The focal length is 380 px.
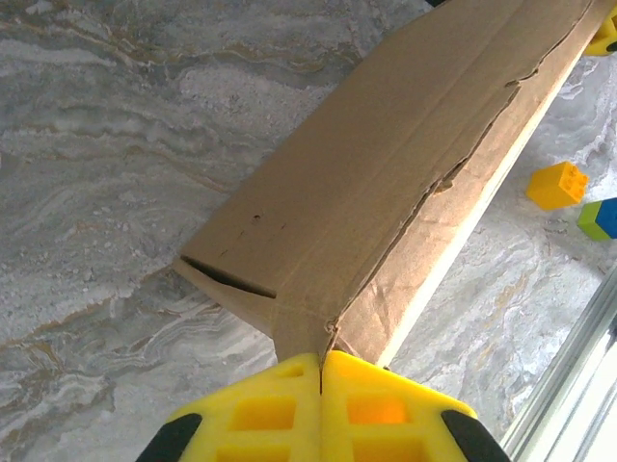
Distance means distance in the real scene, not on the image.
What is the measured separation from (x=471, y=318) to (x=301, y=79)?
26.3 cm

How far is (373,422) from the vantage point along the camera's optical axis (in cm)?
7.2

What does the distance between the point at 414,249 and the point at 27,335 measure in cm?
24.0

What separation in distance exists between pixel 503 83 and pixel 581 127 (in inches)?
15.22

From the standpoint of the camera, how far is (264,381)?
0.07m

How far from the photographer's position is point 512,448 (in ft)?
1.12

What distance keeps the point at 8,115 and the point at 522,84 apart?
295 mm

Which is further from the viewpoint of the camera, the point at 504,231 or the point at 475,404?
the point at 504,231

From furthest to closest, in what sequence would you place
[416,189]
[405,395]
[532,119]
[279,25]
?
[279,25]
[532,119]
[416,189]
[405,395]

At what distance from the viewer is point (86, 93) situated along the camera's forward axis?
259 mm

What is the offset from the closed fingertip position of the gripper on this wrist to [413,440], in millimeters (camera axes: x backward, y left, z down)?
(36, -14, -3)

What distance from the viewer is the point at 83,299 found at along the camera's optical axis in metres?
0.24

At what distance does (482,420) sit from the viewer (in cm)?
33.5

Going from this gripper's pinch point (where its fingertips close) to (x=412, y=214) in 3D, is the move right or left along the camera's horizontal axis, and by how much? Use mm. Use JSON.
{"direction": "right", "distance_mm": 30}

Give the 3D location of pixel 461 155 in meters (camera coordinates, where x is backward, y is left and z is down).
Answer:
(-0.132, -0.052, -0.027)

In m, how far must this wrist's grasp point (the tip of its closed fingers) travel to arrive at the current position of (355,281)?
0.03

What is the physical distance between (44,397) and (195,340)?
0.09m

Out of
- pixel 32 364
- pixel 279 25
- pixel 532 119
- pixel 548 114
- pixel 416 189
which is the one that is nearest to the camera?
pixel 416 189

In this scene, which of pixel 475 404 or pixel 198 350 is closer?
pixel 198 350

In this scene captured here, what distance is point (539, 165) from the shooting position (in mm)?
410

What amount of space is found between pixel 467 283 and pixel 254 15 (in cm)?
30.2

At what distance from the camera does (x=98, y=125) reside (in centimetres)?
25.9

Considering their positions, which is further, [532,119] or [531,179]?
[531,179]

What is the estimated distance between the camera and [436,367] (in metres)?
0.33

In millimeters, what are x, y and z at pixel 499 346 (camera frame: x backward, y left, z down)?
(-354, -176, 109)

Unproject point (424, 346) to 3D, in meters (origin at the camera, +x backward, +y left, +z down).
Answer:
(-0.325, -0.096, 0.099)

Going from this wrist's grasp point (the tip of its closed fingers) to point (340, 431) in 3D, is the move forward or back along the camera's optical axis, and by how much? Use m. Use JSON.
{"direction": "back", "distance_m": 0.035}
